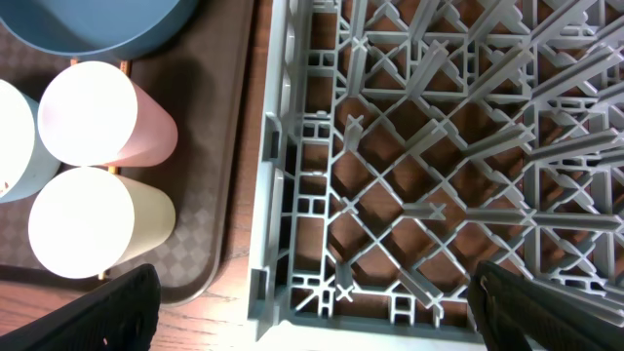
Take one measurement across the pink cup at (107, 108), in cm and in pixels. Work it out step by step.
Physical size ≈ 7.2 cm
Endpoints: (106, 164), (109, 64)
Size in the image = √((109 − 106)² + (164 − 64)²) = 100 px
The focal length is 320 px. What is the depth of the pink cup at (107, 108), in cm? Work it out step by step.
Distance from the camera = focal length × physical size ÷ size in the image = 320 × 7.2 ÷ 100 = 23.0 cm
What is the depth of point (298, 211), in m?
0.278
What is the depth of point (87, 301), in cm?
7.1
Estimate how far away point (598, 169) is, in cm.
25.8
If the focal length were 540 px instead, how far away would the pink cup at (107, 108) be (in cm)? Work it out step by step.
Distance from the camera = focal length × physical size ÷ size in the image = 540 × 7.2 ÷ 100 = 38.9 cm
